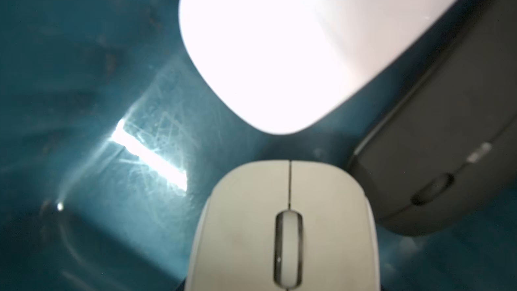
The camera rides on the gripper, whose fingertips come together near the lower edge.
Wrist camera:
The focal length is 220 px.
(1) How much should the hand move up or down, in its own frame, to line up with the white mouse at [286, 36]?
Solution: Up 8.7 cm.
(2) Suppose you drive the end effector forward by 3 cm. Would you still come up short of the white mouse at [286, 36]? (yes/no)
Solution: No.
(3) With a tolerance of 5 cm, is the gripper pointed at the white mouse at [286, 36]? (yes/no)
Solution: No.
